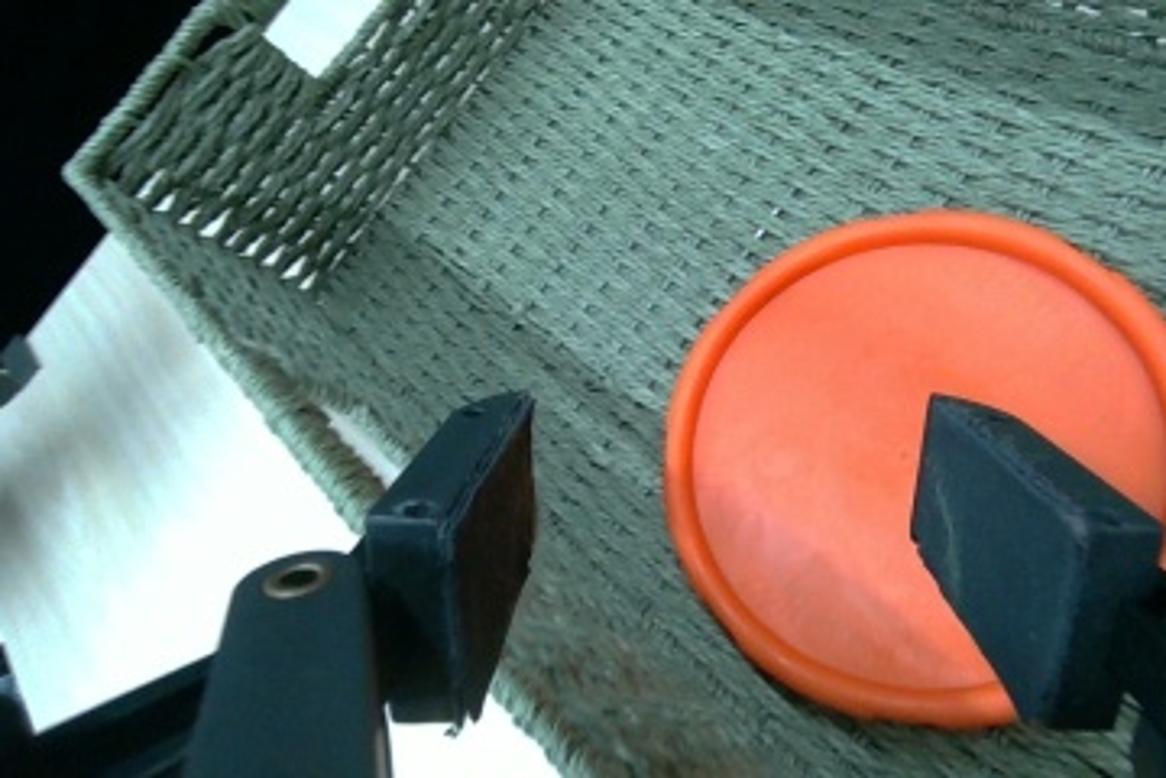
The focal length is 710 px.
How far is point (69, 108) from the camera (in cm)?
48.6
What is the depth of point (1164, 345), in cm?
18.2
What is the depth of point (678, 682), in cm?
21.2
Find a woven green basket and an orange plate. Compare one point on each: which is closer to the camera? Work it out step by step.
Woven green basket: pixel (464, 218), depth: about 33.7 cm
Orange plate: pixel (947, 299), depth: about 21.6 cm
Depths: 21.6 < 33.7
Closer to the camera: orange plate
